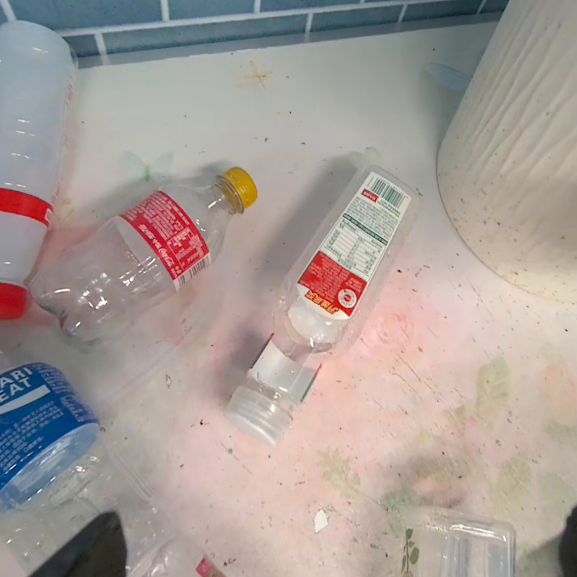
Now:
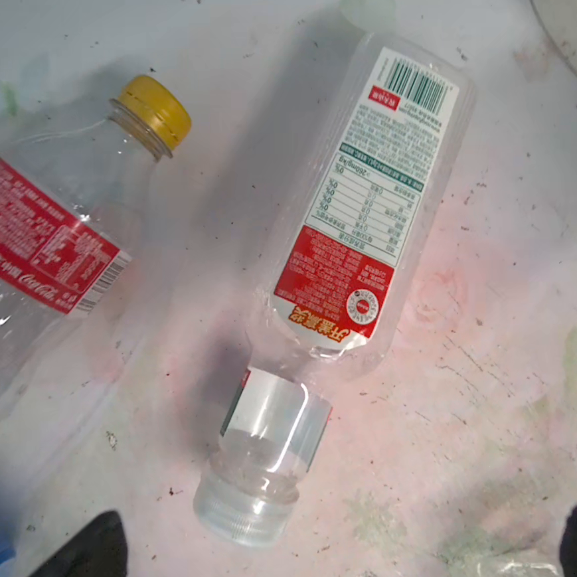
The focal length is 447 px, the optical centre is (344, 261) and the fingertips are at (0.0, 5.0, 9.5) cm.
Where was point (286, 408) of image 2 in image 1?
[288, 373]
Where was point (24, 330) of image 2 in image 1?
[142, 289]
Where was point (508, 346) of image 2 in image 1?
[439, 368]
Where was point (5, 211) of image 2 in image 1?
[160, 214]
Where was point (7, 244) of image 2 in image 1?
[158, 230]
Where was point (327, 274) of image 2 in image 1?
[328, 278]
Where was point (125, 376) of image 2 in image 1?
[185, 342]
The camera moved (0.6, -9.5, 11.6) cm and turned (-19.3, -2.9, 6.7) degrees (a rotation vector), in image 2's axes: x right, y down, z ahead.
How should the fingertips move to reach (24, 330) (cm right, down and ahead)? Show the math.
Match in image 1: (142, 289)
Lens distortion: small
With the camera's turn undone = (142, 289) rotated by (19.3, 2.9, -6.7) degrees = (159, 159)
Shift in y = 159 - 330 = -171 px
Pixels from centre = 159 - 261 = -102 px
Depth = (focal length * move down - pixels from centre * move ahead) / shift = (447 * (-9.5) - (-102) * 11.6) / (-171) = (-4246.5 - (-1183.2)) / (-171) = -3063.3 / (-171) = 17.9 cm
Right of the camera ≈ -12.8 cm
Down from the camera ≈ 2.6 cm
From the fingertips = (right, down, depth) - fingertips = (-12.8, 2.6, 17.9) - (0.0, 5.0, 9.5) = (-12.8, -2.4, 8.4) cm
Would closing now pinch that exact spot? no
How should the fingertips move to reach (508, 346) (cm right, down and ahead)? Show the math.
Match in image 1: (439, 368)
Lens distortion: small
With the camera's turn undone = (439, 368) rotated by (19.3, 2.9, -6.7) degrees = (464, 203)
Shift in y = 203 - 346 = -143 px
Pixels from centre = 203 - 261 = -58 px
Depth = (focal length * move down - pixels from centre * move ahead) / shift = (447 * (-9.5) - (-58) * 11.6) / (-143) = (-4246.5 - (-672.8)) / (-143) = -3573.7 / (-143) = 25.0 cm
Right of the camera ≈ 9.2 cm
Down from the camera ≈ 4.4 cm
From the fingertips = (right, down, depth) - fingertips = (9.2, 4.4, 25.0) - (0.0, 5.0, 9.5) = (9.2, -0.6, 15.5) cm
Would closing now pinch that exact spot? no
